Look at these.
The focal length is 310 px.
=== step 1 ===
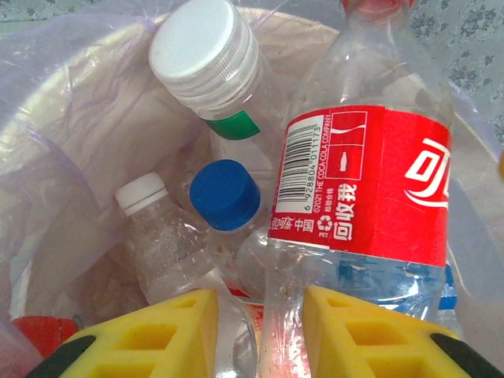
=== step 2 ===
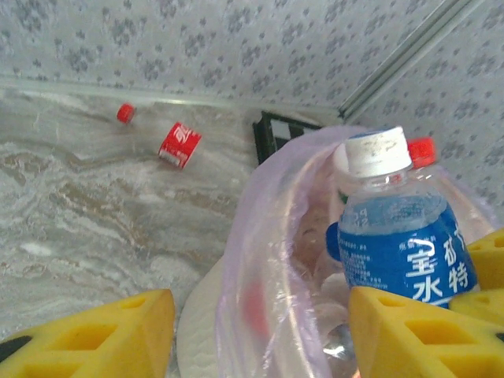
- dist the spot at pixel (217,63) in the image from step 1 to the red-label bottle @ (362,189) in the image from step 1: 7 centimeters
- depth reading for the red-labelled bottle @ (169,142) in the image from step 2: 47 centimeters
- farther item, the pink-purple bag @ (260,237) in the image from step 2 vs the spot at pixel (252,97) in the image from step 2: the spot at pixel (252,97) in the image from step 2
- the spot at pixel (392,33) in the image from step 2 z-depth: 67 centimeters
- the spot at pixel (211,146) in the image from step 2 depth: 57 centimeters
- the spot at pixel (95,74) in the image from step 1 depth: 11 centimeters
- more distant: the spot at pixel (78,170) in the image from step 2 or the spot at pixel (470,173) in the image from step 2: the spot at pixel (470,173) in the image from step 2
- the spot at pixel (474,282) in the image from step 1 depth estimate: 21 centimeters
